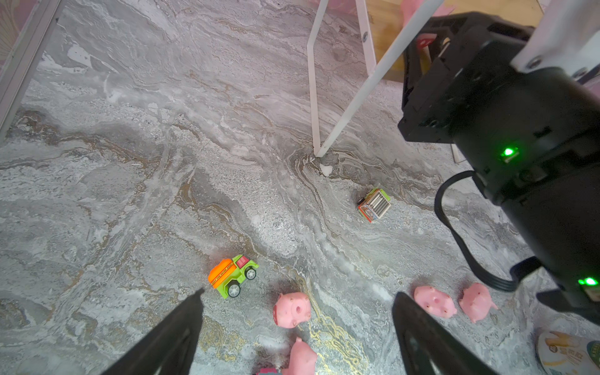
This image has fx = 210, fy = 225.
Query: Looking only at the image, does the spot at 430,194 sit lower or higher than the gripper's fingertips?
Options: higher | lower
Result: higher
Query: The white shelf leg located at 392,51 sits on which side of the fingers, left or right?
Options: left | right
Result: right
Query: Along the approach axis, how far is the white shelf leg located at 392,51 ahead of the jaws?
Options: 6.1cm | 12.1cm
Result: 12.1cm
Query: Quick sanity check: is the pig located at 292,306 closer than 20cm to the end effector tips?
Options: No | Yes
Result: Yes
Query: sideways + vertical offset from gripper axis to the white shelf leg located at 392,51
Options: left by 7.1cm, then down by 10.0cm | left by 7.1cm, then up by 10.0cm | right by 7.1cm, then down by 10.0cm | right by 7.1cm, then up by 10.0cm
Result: right by 7.1cm, then up by 10.0cm
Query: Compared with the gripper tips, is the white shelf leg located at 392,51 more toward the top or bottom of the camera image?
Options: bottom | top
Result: top
